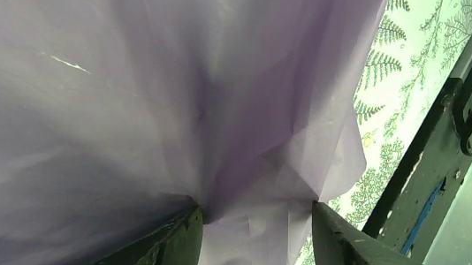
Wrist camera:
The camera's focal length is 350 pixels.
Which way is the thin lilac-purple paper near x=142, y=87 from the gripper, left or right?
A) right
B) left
B
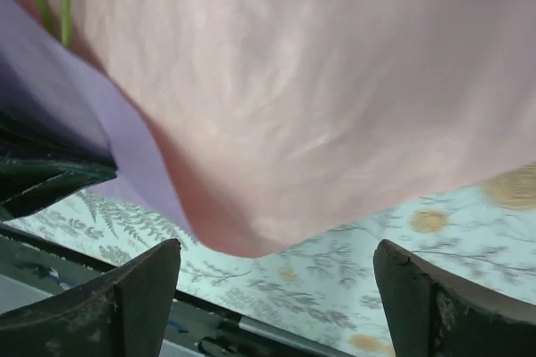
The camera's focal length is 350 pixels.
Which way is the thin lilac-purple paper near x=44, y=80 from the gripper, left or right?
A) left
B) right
A
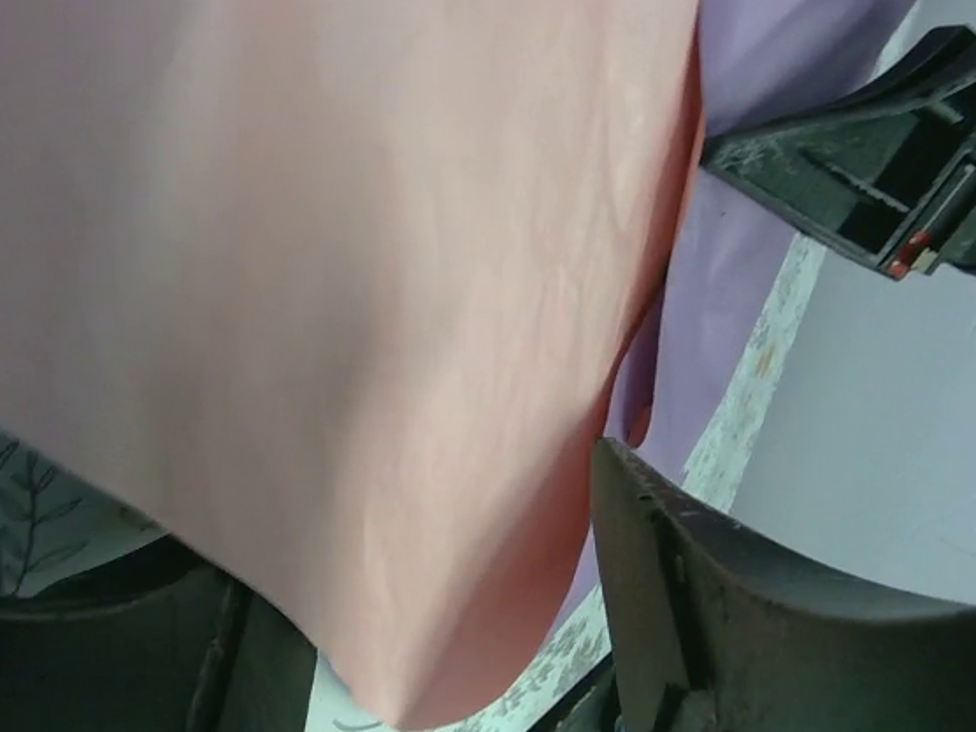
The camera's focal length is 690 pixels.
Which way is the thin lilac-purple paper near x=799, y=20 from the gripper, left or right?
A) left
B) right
B
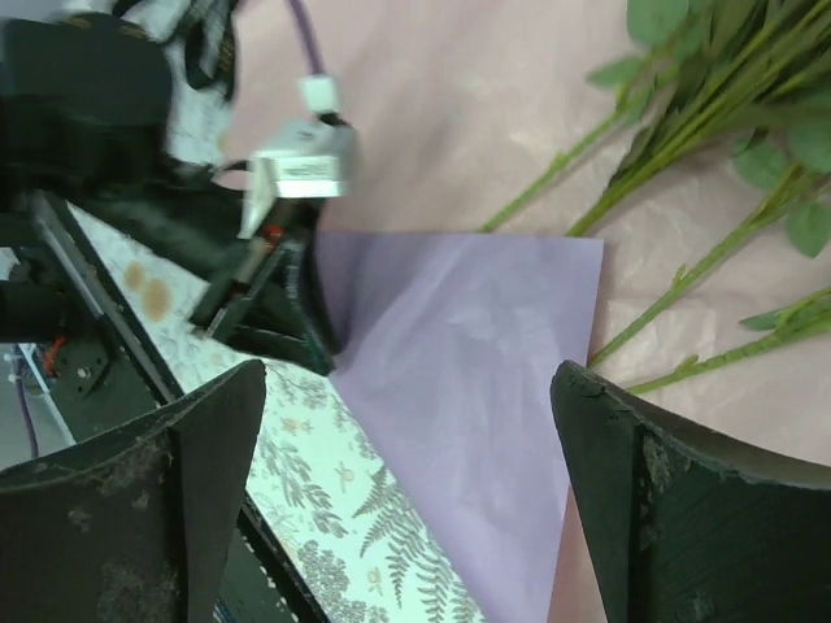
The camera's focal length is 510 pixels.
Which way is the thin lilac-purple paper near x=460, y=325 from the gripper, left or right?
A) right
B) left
A
